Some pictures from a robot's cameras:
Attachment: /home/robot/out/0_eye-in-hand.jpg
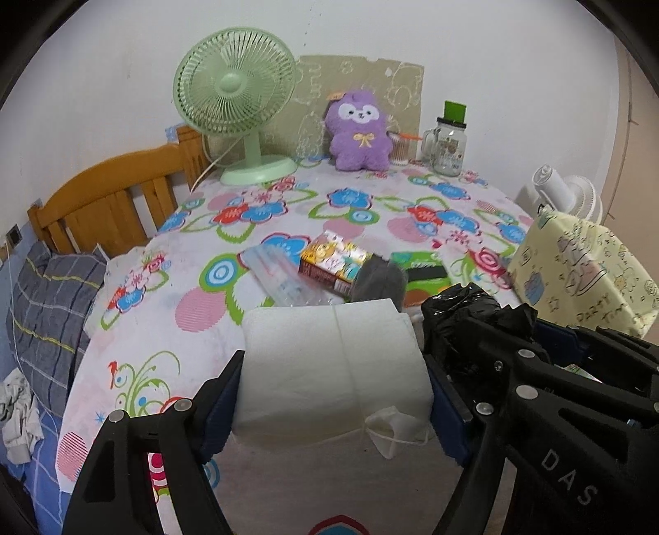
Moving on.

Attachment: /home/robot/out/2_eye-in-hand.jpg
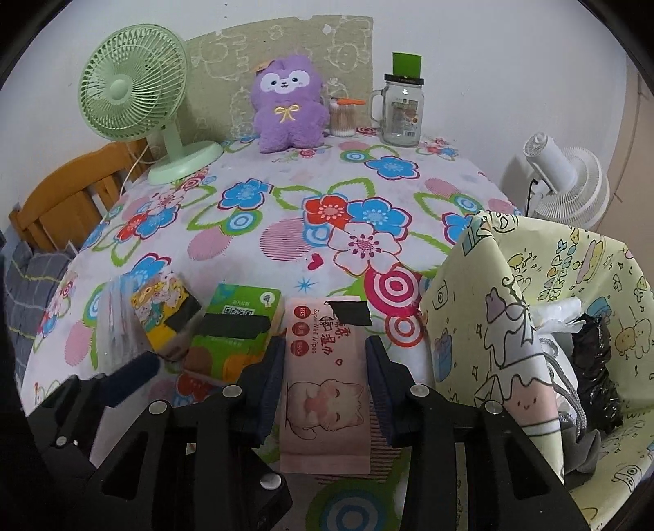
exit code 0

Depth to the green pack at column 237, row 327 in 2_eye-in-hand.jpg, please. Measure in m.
0.153 metres
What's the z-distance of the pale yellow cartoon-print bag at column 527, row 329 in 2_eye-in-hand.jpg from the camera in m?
0.063 metres
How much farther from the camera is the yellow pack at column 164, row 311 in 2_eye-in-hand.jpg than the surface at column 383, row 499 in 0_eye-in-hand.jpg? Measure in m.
0.055 metres
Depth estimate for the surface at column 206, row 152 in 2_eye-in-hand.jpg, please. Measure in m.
0.409 metres
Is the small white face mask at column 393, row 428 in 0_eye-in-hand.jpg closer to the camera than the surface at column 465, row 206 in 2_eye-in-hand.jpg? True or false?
true
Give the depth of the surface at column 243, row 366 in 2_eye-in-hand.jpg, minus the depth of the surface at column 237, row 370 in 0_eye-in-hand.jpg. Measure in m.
0.042 metres
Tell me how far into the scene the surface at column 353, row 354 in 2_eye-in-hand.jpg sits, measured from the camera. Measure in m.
0.115 metres
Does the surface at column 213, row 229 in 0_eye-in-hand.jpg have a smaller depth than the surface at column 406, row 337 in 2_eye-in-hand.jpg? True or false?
false
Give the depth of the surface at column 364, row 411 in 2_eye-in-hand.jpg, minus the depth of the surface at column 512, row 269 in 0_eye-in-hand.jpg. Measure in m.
-0.133 metres
